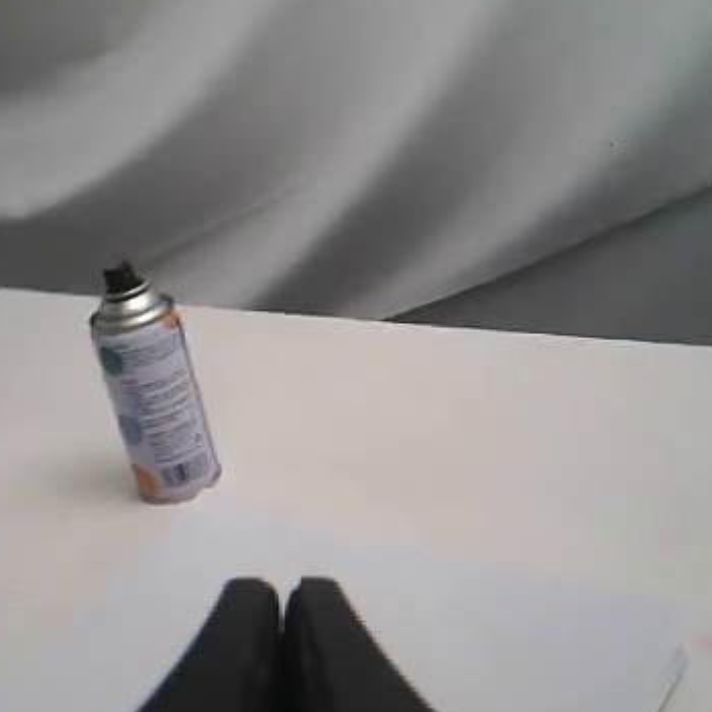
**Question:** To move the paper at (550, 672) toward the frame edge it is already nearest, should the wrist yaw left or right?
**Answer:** left

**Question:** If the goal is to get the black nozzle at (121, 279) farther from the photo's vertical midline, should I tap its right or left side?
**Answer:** right

